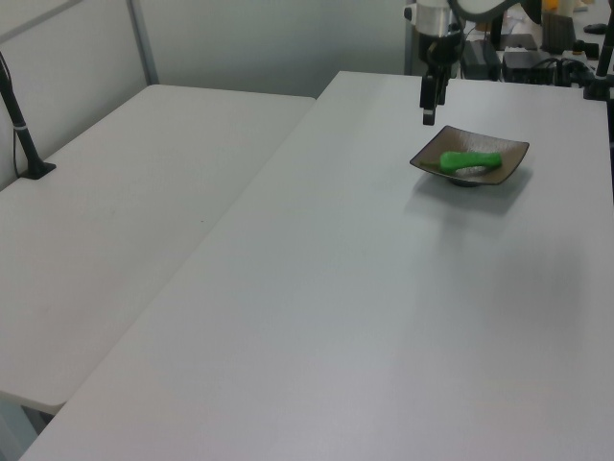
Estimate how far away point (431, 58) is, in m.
1.060
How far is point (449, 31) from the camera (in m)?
1.019
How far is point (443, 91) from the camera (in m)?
1.173
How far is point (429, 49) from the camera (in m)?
1.053
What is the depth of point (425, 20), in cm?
102.2
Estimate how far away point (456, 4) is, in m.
0.903
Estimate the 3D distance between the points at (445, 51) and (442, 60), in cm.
1.8
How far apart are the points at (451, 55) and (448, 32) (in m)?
0.048
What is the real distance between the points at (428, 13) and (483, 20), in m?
0.132
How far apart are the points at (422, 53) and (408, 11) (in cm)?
8.7
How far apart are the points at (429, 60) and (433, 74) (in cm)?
2.7
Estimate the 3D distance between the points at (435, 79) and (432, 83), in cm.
0.8
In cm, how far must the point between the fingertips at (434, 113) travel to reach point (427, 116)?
6.0
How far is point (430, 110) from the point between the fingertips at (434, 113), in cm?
6.6
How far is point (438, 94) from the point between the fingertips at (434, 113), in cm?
7.6
